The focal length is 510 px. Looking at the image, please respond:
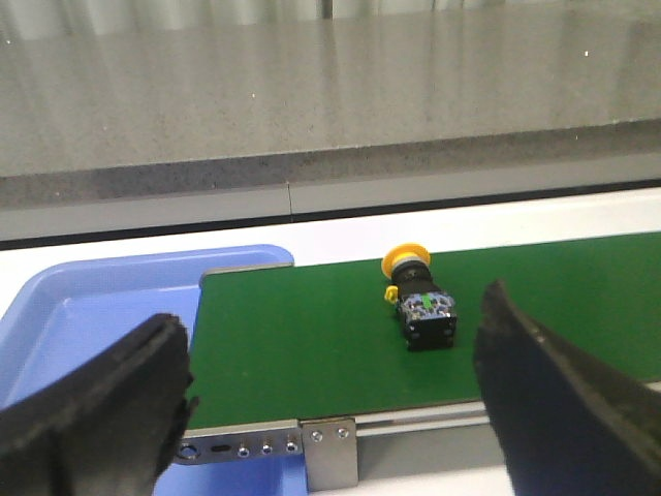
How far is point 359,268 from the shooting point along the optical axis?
0.424m

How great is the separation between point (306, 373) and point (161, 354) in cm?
25.1

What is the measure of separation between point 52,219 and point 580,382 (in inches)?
23.92

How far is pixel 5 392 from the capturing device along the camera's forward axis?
412 mm

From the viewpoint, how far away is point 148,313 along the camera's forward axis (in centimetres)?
48.4

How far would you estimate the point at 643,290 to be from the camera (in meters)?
0.386

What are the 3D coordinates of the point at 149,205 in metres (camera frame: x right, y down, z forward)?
(-0.206, -0.025, 0.577)

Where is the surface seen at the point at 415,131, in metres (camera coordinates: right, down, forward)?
(0.097, -0.110, 0.587)

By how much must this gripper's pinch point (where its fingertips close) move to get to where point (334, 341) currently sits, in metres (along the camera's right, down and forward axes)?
(0.002, 0.047, 0.243)

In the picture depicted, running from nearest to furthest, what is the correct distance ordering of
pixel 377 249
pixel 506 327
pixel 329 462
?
pixel 506 327 < pixel 329 462 < pixel 377 249

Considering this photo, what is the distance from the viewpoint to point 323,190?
59.1cm

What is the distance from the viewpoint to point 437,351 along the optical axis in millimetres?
348

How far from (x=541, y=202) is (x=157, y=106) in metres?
0.514

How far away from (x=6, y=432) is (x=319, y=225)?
0.536 meters

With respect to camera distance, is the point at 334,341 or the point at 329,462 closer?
the point at 329,462

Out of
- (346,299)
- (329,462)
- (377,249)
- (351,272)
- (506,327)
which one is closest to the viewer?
(506,327)

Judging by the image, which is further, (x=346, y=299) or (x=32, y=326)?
(x=32, y=326)

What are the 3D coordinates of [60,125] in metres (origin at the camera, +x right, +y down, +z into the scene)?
(-0.345, -0.130, 0.654)

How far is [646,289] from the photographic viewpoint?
15.22 inches

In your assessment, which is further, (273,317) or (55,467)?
(273,317)

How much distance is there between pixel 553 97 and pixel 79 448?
69.0cm

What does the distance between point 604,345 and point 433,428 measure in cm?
12.9

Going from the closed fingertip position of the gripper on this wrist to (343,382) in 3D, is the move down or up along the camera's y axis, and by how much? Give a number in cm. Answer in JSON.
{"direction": "down", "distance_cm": 6.8}

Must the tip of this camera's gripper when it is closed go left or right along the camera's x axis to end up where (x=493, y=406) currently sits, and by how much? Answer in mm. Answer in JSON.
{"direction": "right", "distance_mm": 34}

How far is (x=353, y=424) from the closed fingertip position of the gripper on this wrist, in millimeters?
214

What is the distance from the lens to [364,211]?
2.013ft

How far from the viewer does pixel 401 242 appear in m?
0.565
